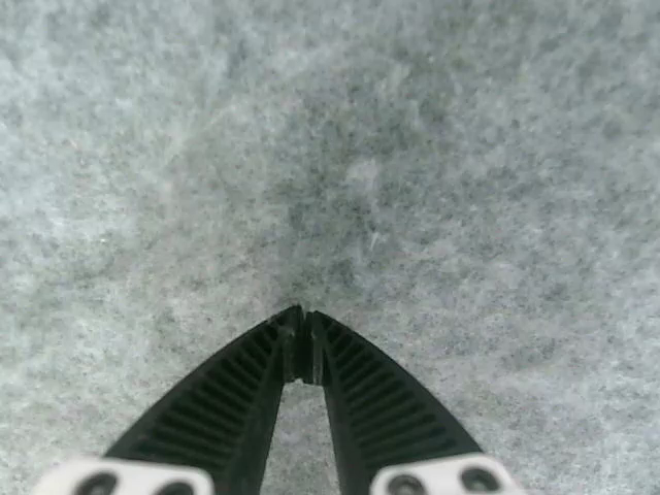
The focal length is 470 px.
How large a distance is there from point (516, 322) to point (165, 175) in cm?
10.1

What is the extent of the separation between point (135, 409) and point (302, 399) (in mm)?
52

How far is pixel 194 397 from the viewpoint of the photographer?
0.090 meters

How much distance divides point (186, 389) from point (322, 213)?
5.2 centimetres

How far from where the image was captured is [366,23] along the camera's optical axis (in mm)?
104

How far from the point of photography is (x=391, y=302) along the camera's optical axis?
12.7 cm

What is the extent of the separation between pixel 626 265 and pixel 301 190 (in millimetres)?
87

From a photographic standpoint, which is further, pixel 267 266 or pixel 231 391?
pixel 267 266

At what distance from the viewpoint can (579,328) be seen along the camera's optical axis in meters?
0.131

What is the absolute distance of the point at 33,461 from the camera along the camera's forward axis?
15.6 cm

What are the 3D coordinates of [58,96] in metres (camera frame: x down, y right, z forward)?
(-0.035, -0.063, 0.111)

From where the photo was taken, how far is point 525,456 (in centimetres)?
14.7

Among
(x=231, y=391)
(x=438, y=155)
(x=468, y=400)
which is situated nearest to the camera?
(x=231, y=391)

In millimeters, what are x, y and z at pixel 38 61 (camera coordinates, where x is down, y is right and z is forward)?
(-42, -66, 109)

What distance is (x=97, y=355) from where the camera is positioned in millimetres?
137

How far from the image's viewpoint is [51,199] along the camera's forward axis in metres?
0.120

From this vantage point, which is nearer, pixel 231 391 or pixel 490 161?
pixel 231 391

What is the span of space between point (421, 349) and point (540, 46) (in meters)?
0.082

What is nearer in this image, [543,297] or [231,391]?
[231,391]

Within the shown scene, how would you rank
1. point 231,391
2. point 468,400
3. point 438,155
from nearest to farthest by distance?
1. point 231,391
2. point 438,155
3. point 468,400

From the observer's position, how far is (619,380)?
0.137 m

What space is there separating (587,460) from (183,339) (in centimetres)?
13.0

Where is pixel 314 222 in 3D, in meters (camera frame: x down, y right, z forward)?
(-0.005, -0.003, 0.120)
